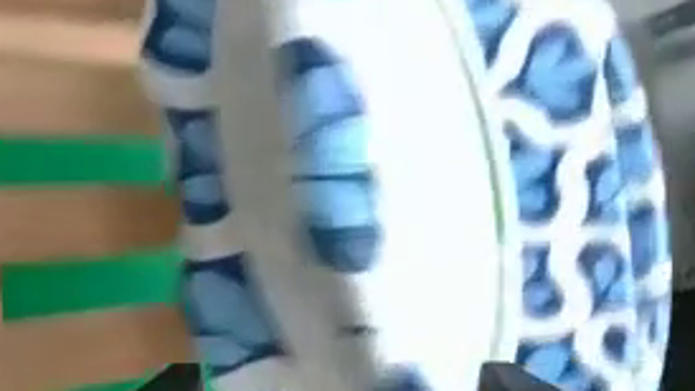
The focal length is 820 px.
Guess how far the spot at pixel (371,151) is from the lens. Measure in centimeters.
12.8 centimeters.

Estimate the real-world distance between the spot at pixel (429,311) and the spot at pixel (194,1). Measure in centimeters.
6.3 centimeters.

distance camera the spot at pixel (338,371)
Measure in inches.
5.0 inches.

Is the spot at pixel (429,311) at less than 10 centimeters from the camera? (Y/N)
N.

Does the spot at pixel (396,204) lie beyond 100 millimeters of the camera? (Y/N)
Y.

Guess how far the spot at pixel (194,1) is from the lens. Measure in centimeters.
13.5 centimeters.

